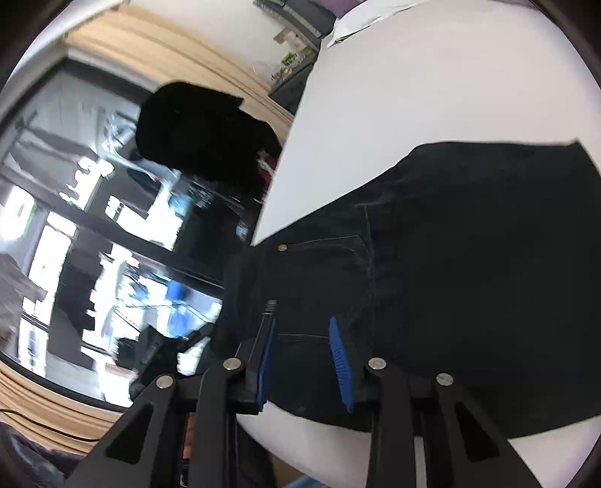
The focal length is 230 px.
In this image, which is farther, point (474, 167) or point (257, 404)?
point (474, 167)

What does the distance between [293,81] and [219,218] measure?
1204 millimetres

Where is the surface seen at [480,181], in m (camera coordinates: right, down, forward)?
(0.172, -0.073, 0.164)

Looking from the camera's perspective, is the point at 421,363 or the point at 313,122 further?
the point at 313,122

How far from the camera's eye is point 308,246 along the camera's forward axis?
31.4 cm

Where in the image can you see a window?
[94, 225]

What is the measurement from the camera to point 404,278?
194 millimetres

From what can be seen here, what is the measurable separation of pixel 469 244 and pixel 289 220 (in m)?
0.278

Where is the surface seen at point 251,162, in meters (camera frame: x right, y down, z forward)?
(-0.266, -0.549, 1.244)

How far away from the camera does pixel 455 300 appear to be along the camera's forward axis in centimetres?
15.4

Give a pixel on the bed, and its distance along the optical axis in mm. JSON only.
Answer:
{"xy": [414, 94], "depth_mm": 276}

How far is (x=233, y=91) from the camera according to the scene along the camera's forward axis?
1.345 metres

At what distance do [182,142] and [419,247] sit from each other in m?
1.232

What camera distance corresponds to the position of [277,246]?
1.210ft

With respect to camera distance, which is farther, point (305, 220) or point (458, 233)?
point (305, 220)

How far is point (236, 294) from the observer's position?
0.385m

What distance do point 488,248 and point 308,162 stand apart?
354mm

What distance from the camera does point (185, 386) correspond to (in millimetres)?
73

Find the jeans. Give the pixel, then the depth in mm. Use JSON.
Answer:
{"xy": [469, 263], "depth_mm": 154}

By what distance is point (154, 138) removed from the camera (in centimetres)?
91.7
